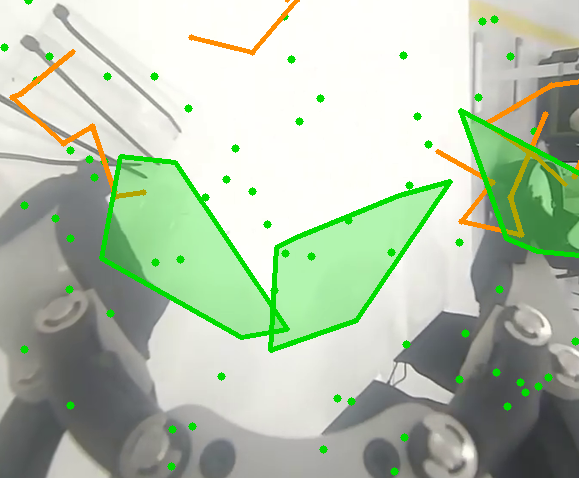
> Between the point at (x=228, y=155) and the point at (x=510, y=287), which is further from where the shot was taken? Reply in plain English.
Of the point at (x=510, y=287) and the point at (x=228, y=155), the more remote from the camera is the point at (x=228, y=155).
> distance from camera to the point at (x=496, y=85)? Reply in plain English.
The point at (x=496, y=85) sits 213.3 cm from the camera.
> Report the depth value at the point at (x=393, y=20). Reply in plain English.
By my estimate, the point at (x=393, y=20) is 37.8 cm from the camera.
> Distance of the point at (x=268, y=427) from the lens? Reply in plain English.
The range from the camera to the point at (x=268, y=427) is 34.5 cm.
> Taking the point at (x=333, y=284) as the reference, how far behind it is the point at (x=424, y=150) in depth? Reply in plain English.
The difference in camera distance, the point at (x=424, y=150) minus the point at (x=333, y=284), is 8.7 cm.
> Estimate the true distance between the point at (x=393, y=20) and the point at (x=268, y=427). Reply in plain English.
The distance from the point at (x=393, y=20) to the point at (x=268, y=427) is 41.4 cm.
